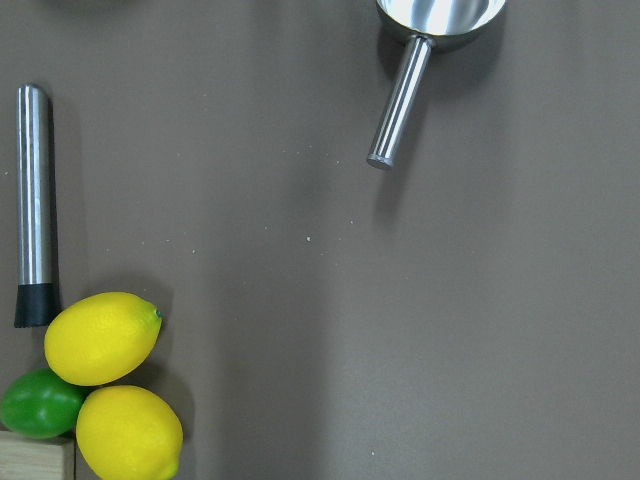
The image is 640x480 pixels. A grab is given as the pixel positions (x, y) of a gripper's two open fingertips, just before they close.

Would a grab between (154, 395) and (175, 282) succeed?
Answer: No

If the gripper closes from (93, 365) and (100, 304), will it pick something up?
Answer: No

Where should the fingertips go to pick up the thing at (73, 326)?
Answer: [[95, 281], [125, 390]]

